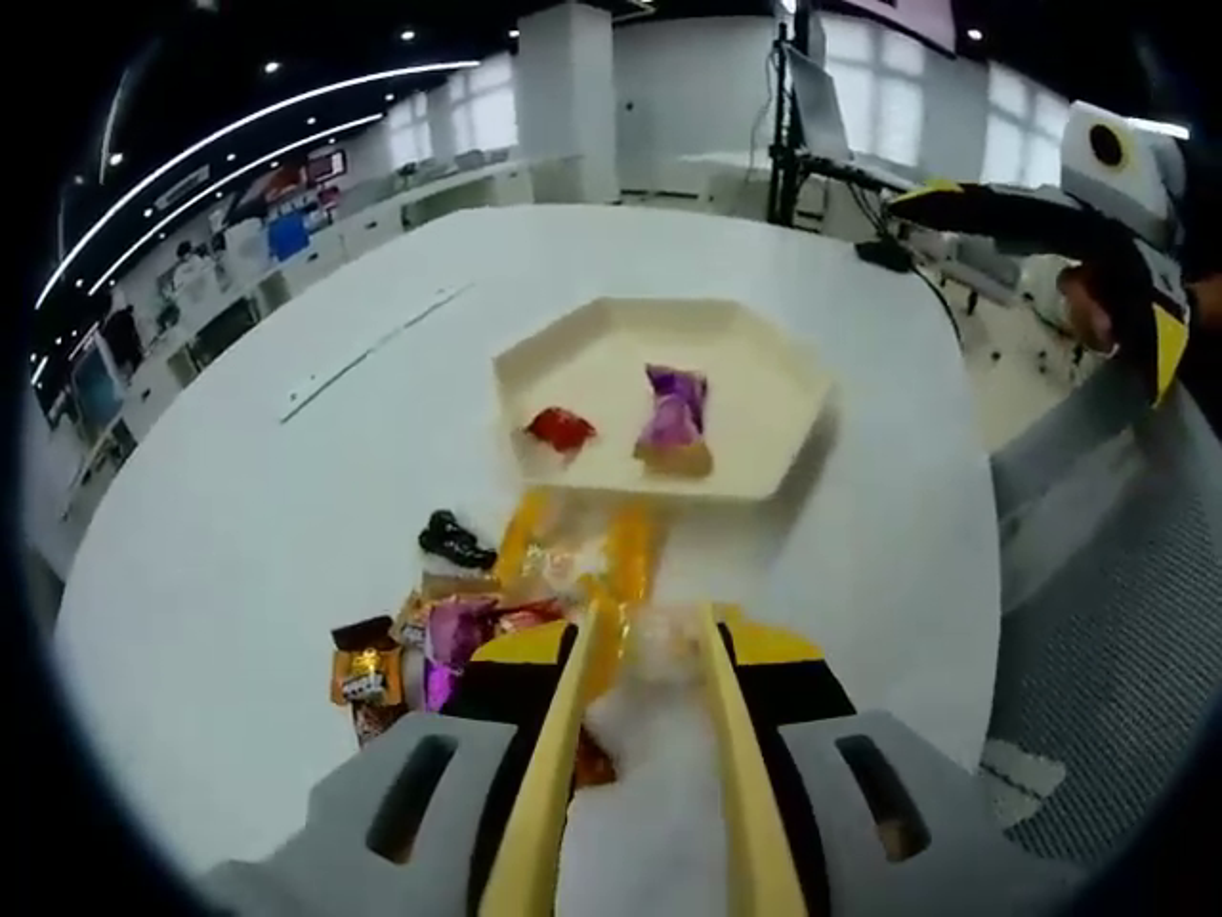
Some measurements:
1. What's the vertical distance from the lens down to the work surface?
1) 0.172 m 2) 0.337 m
1)
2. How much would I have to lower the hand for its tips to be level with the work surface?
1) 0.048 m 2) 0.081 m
1)
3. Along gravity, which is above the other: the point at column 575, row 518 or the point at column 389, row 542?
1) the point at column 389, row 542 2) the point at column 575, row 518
2)
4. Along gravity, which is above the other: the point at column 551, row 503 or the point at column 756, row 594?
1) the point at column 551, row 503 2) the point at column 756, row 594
1)
